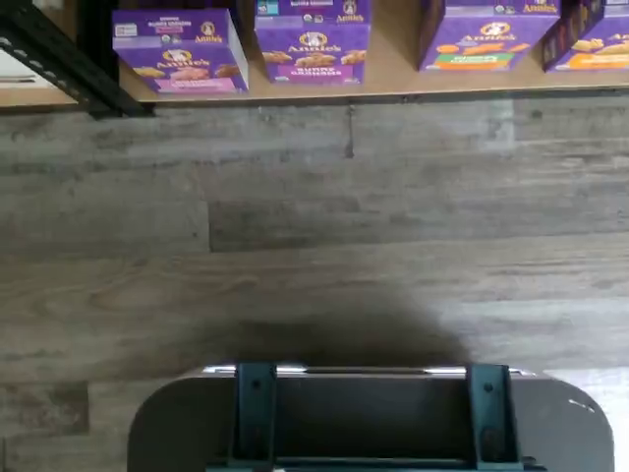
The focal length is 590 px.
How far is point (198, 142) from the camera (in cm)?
97.7
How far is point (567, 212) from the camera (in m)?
0.95
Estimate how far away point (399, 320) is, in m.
0.95
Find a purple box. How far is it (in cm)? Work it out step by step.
Pixel: (313, 41)
Endpoints: (258, 42), (368, 42)
Size in the image = 368 - 258 = 110 px
True size ≈ 13.7 cm
Distance = focal length · true size / size in the image = 590 · 13.7 / 110 = 73.5 cm
